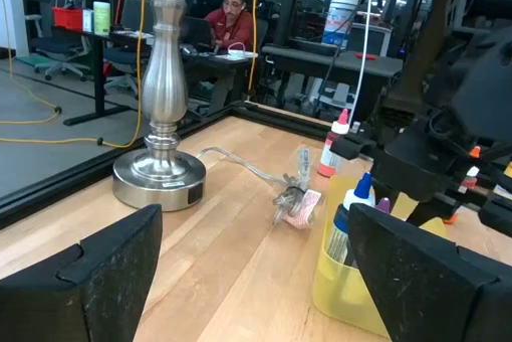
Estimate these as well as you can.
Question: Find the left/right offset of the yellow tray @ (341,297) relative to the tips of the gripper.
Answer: Right 0.086 m.

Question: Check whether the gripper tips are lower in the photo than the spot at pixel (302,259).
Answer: No.

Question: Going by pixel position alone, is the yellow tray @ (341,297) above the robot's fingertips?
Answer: No.

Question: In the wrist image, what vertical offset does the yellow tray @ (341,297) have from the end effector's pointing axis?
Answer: Down 0.143 m.

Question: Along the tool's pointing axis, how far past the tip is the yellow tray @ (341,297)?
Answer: Roughly 0.122 m.

